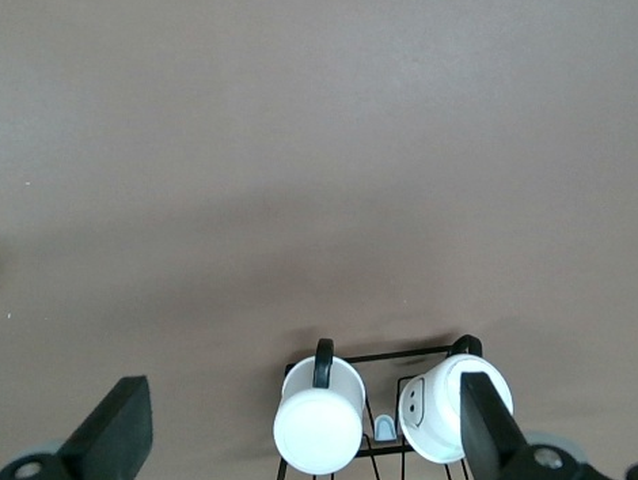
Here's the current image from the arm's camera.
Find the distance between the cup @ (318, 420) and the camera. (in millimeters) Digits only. 505
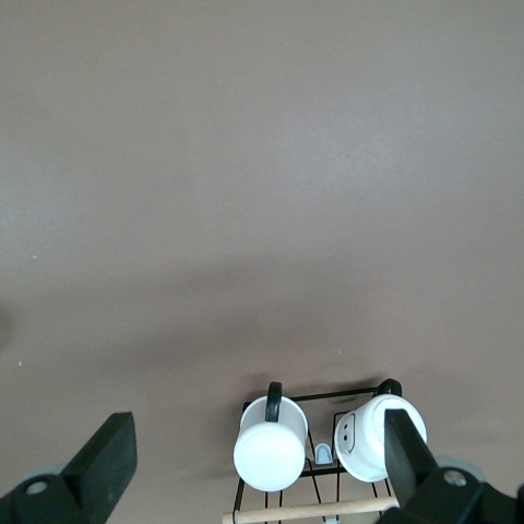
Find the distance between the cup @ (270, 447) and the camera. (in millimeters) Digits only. 503
